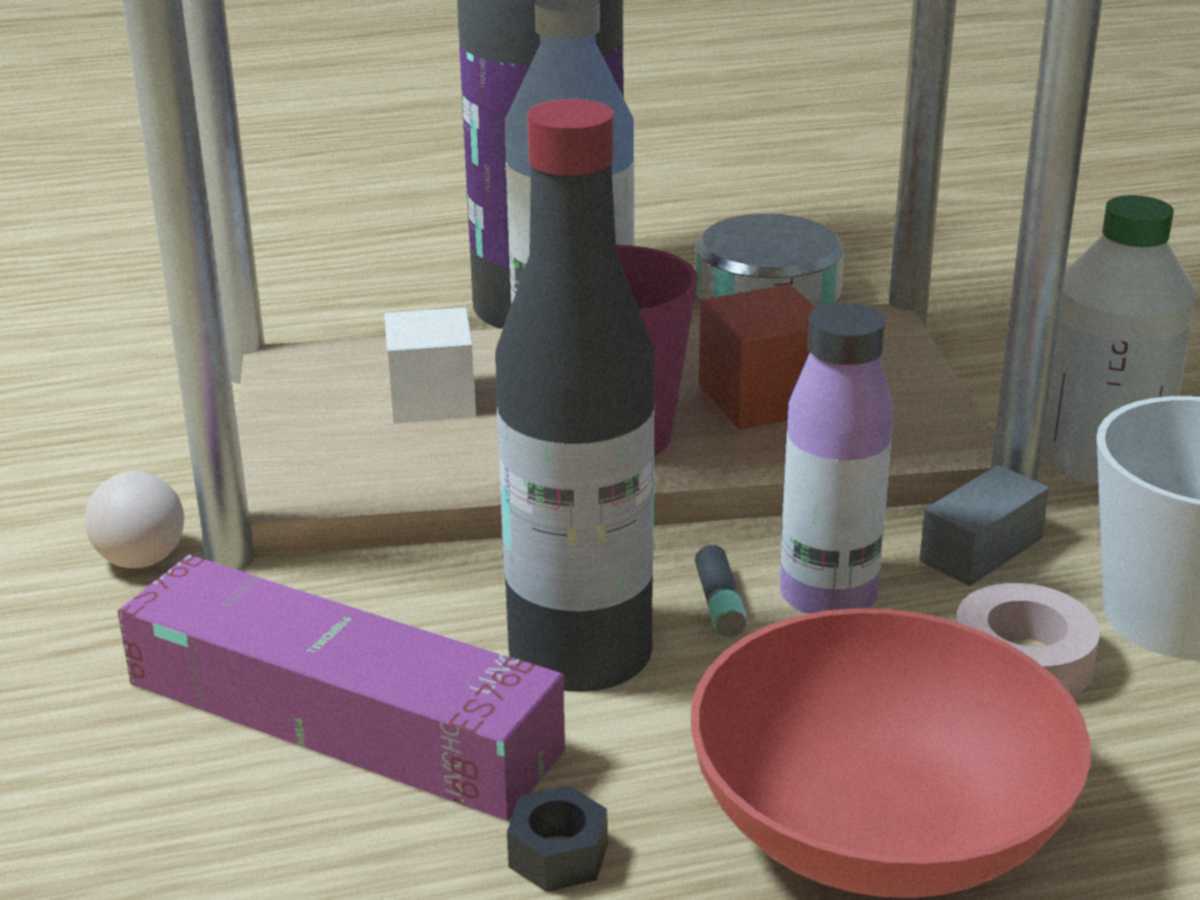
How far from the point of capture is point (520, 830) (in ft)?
1.998

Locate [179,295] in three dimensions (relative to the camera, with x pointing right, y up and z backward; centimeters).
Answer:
(-17.0, 6.3, -71.0)

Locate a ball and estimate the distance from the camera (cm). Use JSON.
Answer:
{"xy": [134, 519], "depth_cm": 75.6}

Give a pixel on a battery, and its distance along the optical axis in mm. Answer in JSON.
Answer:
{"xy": [720, 591], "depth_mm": 738}

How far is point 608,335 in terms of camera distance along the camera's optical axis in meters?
0.632

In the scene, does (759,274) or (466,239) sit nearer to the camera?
(759,274)

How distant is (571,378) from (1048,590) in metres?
0.234

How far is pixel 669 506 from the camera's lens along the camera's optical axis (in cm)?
80.4

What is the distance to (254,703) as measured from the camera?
2.216ft

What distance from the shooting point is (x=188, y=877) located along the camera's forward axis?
2.016 feet

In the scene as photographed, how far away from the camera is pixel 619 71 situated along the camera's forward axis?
0.931 meters

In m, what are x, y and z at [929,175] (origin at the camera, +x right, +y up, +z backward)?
(0.173, 0.144, -0.921)

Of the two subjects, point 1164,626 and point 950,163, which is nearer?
point 1164,626

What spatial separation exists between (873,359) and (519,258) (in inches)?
9.08

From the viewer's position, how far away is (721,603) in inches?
28.77

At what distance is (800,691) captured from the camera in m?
0.670

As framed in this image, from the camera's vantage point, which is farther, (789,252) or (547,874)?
(789,252)

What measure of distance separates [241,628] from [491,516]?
152 mm

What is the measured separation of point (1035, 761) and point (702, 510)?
223 mm
